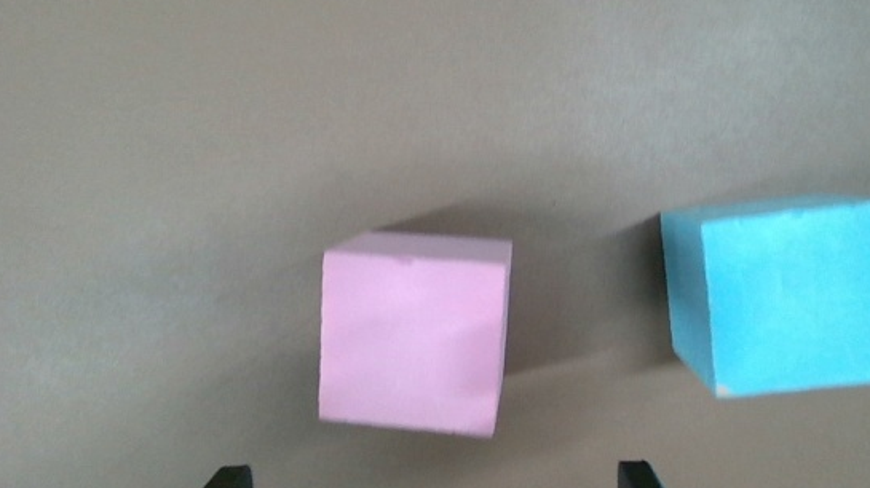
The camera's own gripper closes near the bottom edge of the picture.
**How distant is the pink block at column 414, row 330 from the gripper fingertips, in cm? Reply in plain English.**
About 5.5 cm from the pink block at column 414, row 330.

**Give the along-axis distance from the fingertip plane to the light blue block at column 786, row 287. [cm] Reply in plain English.**
Still 3.6 cm.

**how much up/down does the arm need to go, in the end effector's frame, to face the light blue block at column 786, row 287 straight on
[cm] Reply in plain English.**
4.3 cm up in the tool frame.

